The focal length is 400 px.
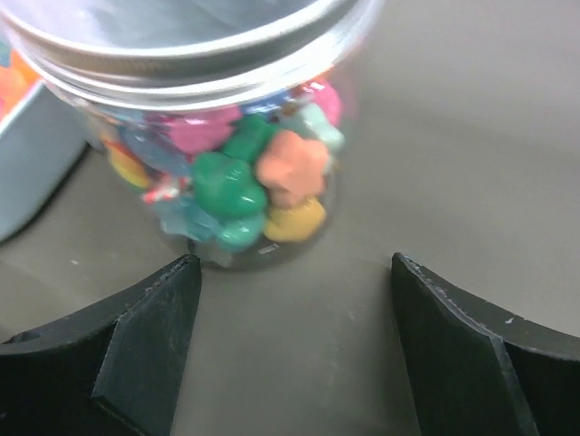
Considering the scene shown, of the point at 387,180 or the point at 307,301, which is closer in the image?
the point at 307,301

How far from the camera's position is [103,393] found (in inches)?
3.05

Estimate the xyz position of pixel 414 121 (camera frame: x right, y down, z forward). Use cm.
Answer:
(5.5, -4.2, 17.3)

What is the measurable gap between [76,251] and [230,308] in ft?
0.209

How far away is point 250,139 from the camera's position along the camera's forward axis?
0.107 m

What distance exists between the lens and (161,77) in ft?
0.282

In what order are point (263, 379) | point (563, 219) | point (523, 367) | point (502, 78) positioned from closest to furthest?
1. point (523, 367)
2. point (263, 379)
3. point (563, 219)
4. point (502, 78)

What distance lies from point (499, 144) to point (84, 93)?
0.158 meters

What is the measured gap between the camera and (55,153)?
0.508 feet

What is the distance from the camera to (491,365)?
7.2 cm

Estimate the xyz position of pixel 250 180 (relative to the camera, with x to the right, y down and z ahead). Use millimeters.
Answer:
(-11, -11, 111)

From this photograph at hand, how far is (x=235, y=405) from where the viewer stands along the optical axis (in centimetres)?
12.6

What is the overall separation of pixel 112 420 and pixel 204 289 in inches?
2.49

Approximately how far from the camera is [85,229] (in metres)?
0.153

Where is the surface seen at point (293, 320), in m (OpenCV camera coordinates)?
(0.001, 0.035, 0.137)

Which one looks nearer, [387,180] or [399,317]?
[399,317]

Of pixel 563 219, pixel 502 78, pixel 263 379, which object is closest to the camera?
pixel 263 379

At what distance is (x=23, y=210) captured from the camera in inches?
5.98

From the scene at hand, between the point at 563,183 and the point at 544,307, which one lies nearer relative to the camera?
the point at 544,307

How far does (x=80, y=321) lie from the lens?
8.6 centimetres

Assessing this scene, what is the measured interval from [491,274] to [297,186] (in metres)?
0.083

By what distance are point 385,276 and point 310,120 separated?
0.064m
